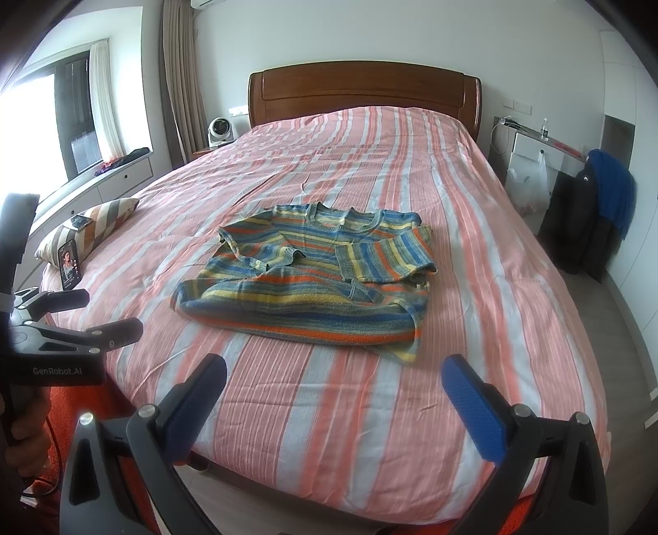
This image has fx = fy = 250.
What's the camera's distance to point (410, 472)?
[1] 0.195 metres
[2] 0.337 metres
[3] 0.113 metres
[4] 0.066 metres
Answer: [1]
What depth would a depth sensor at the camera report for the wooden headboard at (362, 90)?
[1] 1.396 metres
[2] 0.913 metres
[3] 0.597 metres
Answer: [1]
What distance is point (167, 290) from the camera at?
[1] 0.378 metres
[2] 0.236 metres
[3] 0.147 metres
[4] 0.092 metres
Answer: [1]
